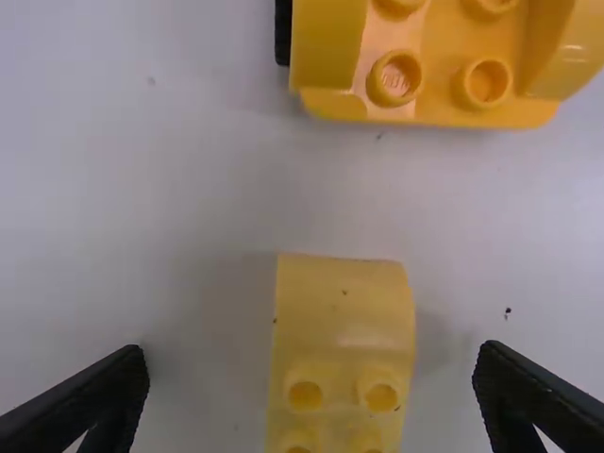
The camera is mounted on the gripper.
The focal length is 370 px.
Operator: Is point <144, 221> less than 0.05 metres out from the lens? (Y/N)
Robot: N
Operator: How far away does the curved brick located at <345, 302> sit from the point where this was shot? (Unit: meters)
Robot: Somewhere near 0.08 metres.
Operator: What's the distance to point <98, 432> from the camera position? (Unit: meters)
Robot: About 0.08 metres from the camera.
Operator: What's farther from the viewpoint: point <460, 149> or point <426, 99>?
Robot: That would be point <460, 149>.
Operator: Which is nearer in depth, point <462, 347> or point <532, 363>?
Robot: Point <532, 363> is nearer the lens.
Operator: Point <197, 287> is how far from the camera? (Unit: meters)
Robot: Somewhere near 0.09 metres.
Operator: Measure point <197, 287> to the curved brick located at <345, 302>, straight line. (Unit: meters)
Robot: ~0.04 metres
